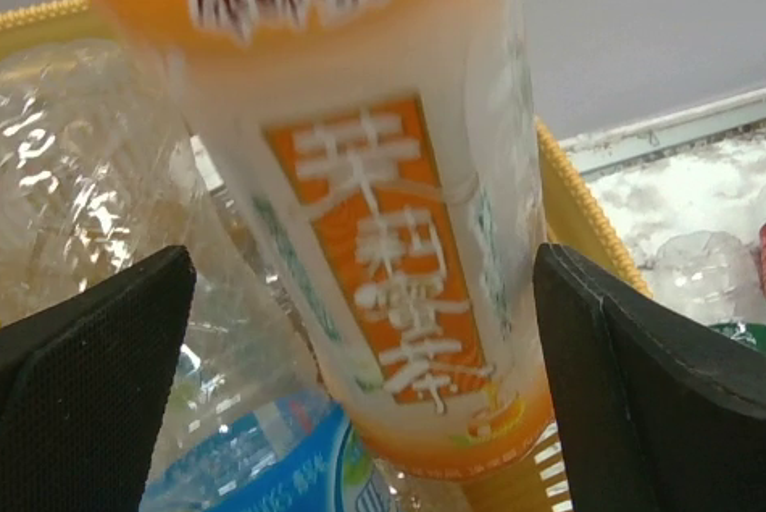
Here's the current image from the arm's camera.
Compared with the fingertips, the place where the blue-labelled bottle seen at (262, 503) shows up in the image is lower.
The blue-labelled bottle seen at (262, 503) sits 5.6 centimeters from the gripper's fingertips.
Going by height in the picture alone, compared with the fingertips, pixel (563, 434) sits lower.
